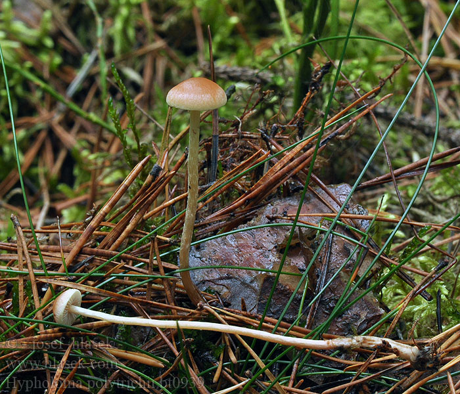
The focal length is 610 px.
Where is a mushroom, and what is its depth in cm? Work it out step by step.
Position in the image: (73, 310)
Edges: (52, 310), (426, 352)
Size in the image = sqrt((426 - 52)**2 + (352 - 310)**2) = 376 px
True size ~ 9.5 cm
Distance from the camera = focal length * true size / size in the image = 610 * 9.5 / 376 = 15.4 cm
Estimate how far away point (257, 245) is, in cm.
18.3
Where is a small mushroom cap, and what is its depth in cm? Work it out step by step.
Position in the image: (196, 95)
Edges: (166, 96), (225, 95)
Size in the image = sqrt((225 - 166)**2 + (96 - 95)**2) = 59 px
True size ~ 1.4 cm
Distance from the camera = focal length * true size / size in the image = 610 * 1.4 / 59 = 14.5 cm
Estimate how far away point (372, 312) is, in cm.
17.0
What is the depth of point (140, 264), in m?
0.178
